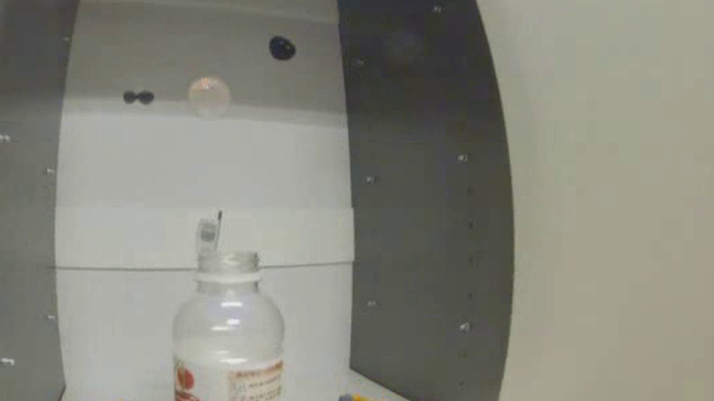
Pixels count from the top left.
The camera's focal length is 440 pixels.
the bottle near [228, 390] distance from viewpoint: 20 cm
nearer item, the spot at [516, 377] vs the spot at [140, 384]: the spot at [516, 377]
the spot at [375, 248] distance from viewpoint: 53 cm
